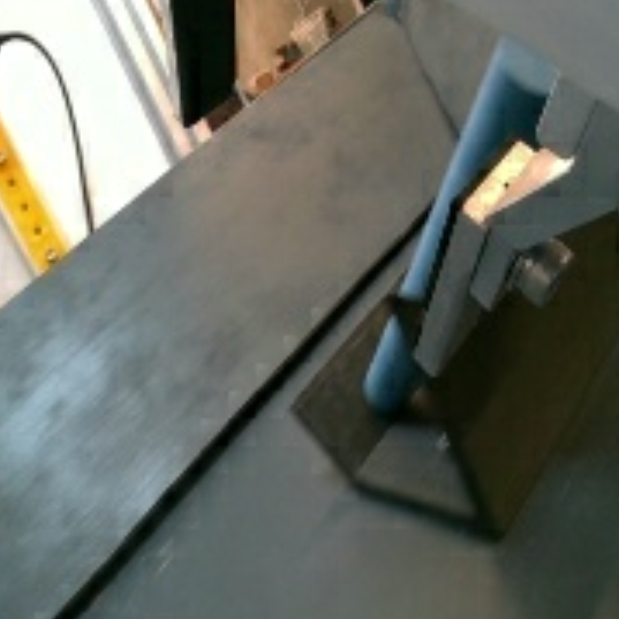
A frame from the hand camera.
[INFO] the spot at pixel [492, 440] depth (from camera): 186 mm.
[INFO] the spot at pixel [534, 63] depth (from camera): 142 mm.
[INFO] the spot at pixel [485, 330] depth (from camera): 186 mm.
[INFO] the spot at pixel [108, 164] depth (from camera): 567 mm.
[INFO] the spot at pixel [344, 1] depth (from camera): 2866 mm.
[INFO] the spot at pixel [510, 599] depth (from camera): 167 mm.
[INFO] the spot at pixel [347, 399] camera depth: 265 mm.
